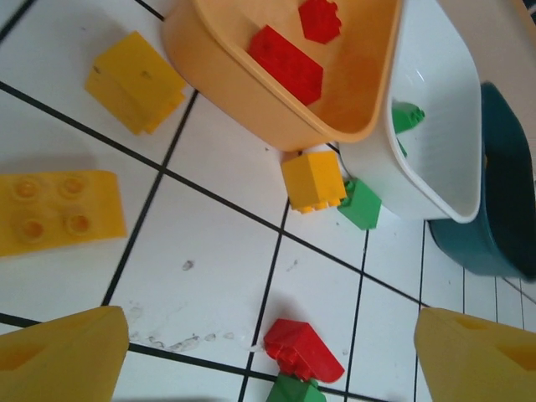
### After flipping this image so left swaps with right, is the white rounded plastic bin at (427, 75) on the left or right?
left

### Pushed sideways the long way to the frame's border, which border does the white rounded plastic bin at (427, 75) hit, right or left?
left

